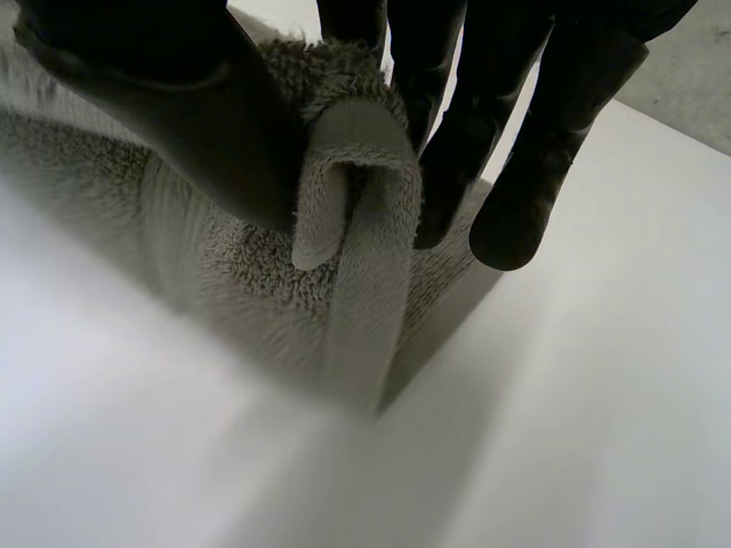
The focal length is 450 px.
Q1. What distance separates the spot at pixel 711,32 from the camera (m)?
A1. ~0.508 m

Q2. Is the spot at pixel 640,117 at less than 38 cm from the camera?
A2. no

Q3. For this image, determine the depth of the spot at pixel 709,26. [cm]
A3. ~50.7 cm

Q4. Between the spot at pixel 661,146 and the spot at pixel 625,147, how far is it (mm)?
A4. ~63 mm

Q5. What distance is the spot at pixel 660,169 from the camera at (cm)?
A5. ~47.0 cm

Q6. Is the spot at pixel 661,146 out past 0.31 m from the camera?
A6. yes

